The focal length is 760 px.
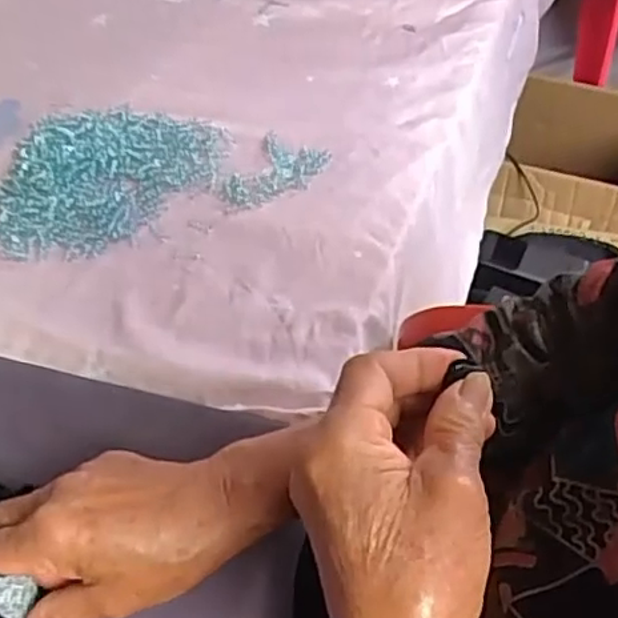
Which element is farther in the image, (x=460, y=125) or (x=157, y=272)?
(x=460, y=125)

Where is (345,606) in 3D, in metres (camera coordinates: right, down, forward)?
(0.011, 0.090, 0.225)

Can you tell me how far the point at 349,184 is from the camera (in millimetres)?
573

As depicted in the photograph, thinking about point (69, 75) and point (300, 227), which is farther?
point (69, 75)

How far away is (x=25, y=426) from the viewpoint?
0.463 m

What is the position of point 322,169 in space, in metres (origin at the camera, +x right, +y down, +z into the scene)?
(0.013, -0.106, 0.588)

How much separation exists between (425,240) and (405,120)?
3.85 inches

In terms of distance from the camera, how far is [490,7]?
2.318 ft

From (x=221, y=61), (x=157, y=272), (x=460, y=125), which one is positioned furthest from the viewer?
(x=221, y=61)

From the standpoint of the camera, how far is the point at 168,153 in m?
0.614

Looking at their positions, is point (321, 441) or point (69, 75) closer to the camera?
point (321, 441)

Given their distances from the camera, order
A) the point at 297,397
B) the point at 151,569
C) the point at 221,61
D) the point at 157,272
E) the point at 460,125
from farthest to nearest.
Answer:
the point at 221,61, the point at 460,125, the point at 157,272, the point at 297,397, the point at 151,569

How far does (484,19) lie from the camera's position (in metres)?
0.697

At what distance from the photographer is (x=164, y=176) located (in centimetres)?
60.1

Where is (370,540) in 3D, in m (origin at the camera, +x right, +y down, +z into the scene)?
(0.019, 0.069, 0.223)

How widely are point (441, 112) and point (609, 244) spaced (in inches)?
15.67

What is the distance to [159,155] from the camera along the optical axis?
61.4cm

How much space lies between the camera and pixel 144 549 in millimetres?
339

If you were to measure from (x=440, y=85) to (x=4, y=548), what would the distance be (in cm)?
48.1

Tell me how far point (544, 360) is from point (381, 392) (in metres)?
0.130

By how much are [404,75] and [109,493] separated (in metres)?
0.450

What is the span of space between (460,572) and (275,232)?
35.8 centimetres

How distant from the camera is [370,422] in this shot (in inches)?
9.69
